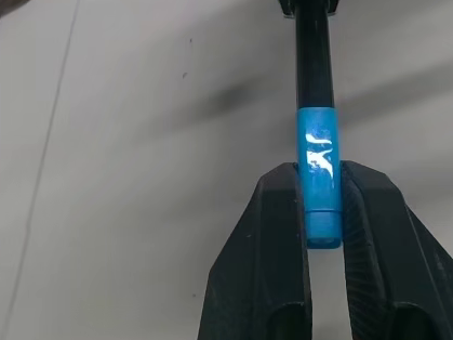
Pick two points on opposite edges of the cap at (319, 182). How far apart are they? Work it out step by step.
Real size ≈ 3.2 cm
Opposite edges: (317, 107), (321, 249)
Apparent size = √((321 − 317)² + (249 − 107)²) = 142 px
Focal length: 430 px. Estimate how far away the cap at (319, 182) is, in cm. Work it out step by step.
Distance = focal length × real size ÷ apparent size = 430 × 3.2 ÷ 142 = 9.7 cm
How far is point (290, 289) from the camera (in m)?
0.06
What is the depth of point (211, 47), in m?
0.24
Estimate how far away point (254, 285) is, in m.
0.06
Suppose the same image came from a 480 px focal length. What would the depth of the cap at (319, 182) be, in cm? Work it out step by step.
Distance = focal length × real size ÷ apparent size = 480 × 3.2 ÷ 142 = 10.8 cm
